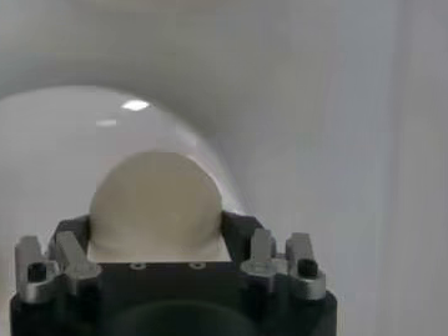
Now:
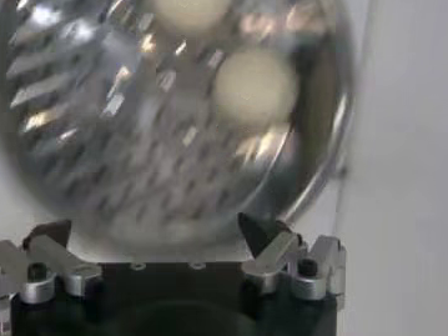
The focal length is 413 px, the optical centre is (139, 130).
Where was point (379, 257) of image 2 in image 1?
out of view
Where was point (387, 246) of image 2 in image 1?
out of view
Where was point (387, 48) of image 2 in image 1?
out of view
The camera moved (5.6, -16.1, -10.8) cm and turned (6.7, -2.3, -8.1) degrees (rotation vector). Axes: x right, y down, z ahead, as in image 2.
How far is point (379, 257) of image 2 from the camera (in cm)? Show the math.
Same point in image 1: out of view, so can't triangulate
Estimated depth: about 58.0 cm
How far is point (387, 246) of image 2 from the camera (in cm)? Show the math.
Same point in image 1: out of view, so can't triangulate
Estimated depth: about 58.5 cm
